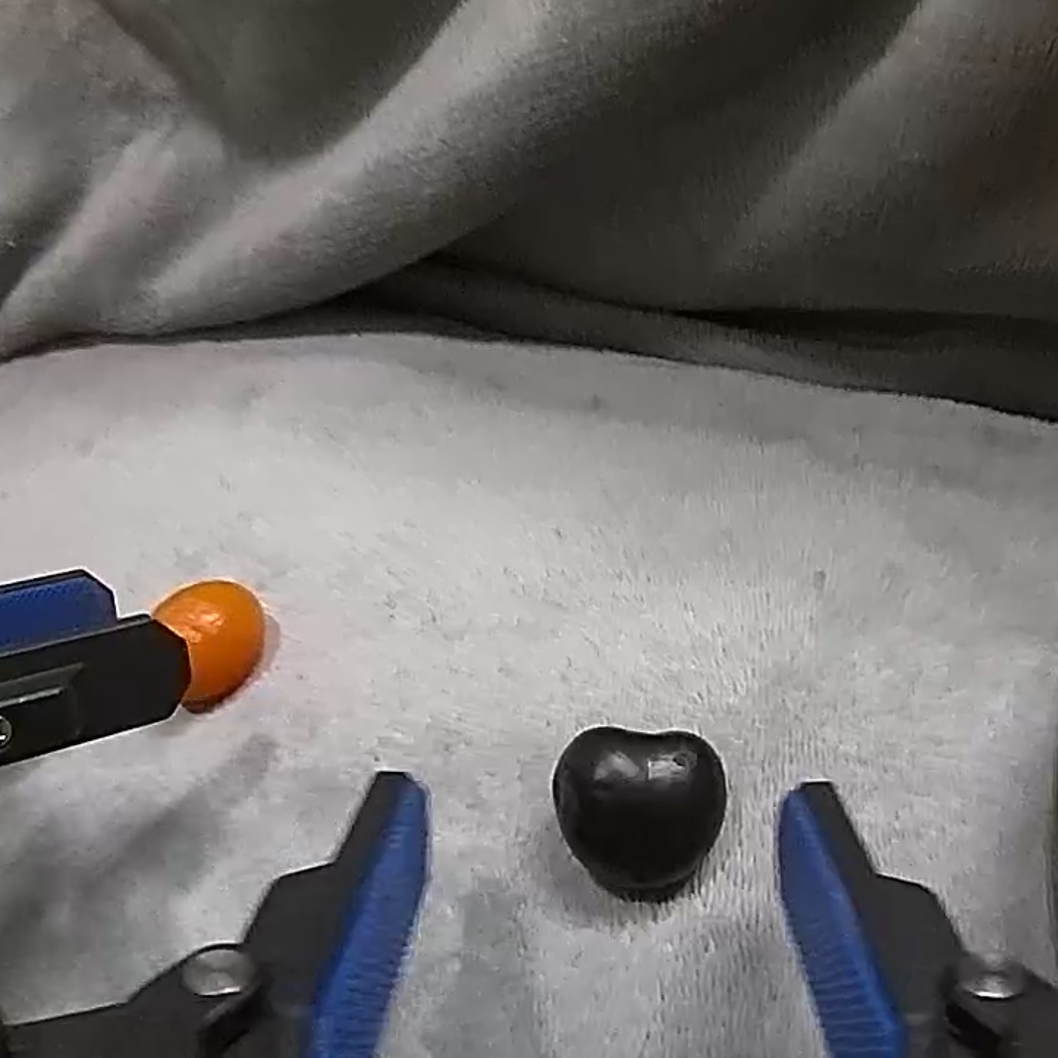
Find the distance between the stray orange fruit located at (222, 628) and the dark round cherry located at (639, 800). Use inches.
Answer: Around 3.9 inches, point to point.
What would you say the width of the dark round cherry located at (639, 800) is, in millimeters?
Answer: About 27 millimeters.
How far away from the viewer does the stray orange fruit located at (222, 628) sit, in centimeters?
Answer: Roughly 18.0 centimeters.
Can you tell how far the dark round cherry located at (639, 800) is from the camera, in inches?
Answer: I'd say 5.3 inches.
